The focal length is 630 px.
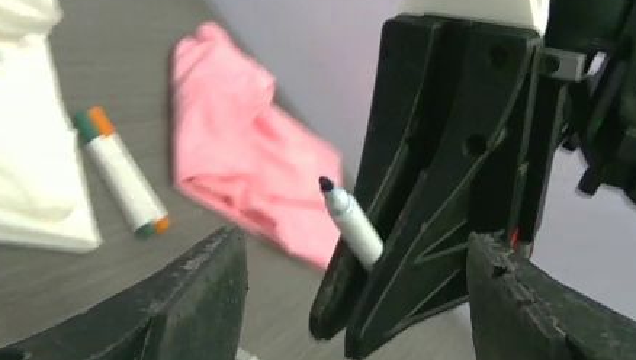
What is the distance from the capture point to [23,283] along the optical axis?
0.395 m

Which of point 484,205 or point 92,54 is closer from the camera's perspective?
point 484,205

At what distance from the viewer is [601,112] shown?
29.1 centimetres

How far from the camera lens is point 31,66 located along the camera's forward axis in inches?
19.90

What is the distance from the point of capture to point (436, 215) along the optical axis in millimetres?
208

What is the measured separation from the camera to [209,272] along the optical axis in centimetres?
11.7

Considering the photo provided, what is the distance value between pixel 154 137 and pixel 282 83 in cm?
30.8

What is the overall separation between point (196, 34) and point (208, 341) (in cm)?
66.7

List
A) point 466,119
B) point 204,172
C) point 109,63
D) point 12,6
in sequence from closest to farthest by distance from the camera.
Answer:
point 466,119 → point 12,6 → point 204,172 → point 109,63

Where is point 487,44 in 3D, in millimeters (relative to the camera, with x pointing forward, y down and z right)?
(217, -48, 60)

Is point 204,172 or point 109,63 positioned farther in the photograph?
point 109,63

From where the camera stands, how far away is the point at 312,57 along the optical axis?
0.832 m

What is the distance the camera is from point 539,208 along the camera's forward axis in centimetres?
24.9

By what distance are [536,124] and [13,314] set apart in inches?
12.29

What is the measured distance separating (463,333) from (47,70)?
0.530 meters

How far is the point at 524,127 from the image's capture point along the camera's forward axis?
21.9 cm

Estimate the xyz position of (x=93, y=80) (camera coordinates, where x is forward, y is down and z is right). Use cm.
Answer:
(57.4, -8.9, -19.9)

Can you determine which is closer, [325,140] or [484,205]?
[484,205]

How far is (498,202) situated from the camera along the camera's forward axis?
0.231 m

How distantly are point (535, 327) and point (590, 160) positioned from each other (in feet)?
0.793

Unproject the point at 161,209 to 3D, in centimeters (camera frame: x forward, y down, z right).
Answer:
(52.4, 2.4, -12.6)

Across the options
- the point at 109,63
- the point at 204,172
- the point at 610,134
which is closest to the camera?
the point at 610,134

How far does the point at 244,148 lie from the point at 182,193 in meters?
0.092
